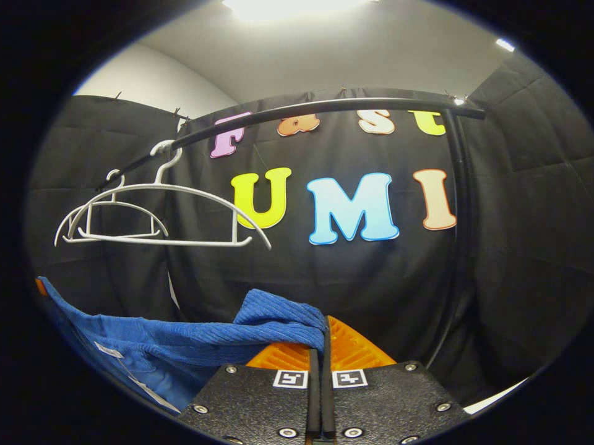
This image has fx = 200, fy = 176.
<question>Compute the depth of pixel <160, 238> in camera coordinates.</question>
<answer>96.8 cm</answer>
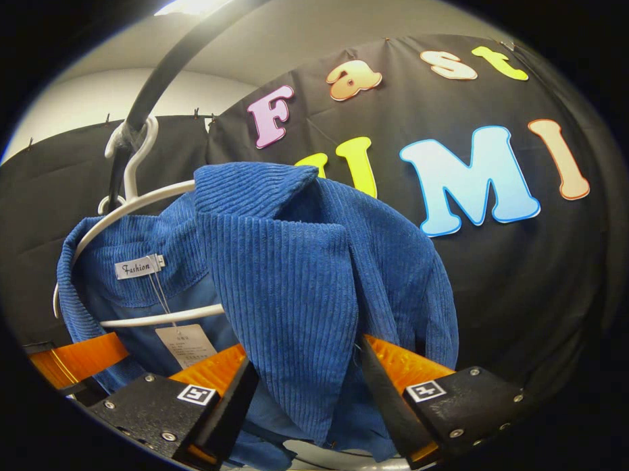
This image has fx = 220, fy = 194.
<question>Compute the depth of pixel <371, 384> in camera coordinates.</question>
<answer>8.3 cm</answer>
